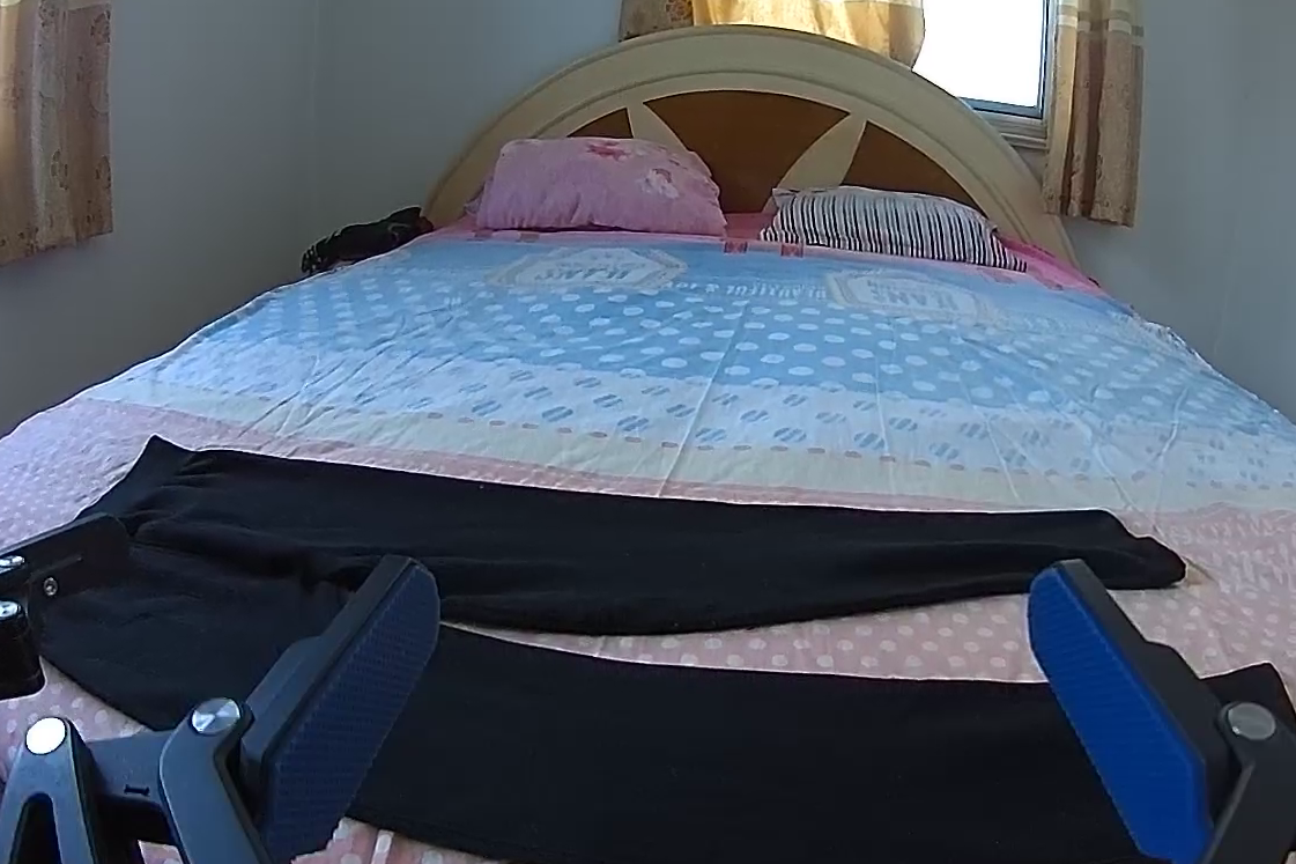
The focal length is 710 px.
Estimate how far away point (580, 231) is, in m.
1.606
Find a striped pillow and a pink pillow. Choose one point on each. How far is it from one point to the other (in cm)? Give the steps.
Striped pillow: at (842, 218), depth ≈ 170.3 cm
Pink pillow: at (547, 181), depth ≈ 159.7 cm
Difference in the image plane ≈ 70.9 cm
Depth difference = 170.3 - 159.7 = 10.6 cm
Total distance = √(difference in the image plane² + depth difference²) = √(70.9² + 10.6²) = 71.7 cm
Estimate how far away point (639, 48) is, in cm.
189.0
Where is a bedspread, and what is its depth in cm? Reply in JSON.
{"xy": [623, 363], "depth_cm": 83.0}
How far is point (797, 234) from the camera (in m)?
1.675
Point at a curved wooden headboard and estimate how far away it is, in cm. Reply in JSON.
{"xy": [778, 108], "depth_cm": 191.3}
